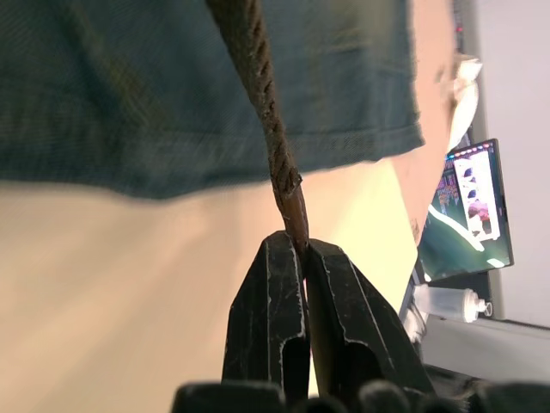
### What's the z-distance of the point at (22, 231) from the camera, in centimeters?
10

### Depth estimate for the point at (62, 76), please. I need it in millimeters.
99

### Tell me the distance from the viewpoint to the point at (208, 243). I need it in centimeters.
15

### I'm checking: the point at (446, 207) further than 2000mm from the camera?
nope

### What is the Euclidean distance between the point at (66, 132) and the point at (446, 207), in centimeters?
77

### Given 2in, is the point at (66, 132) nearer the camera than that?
nope

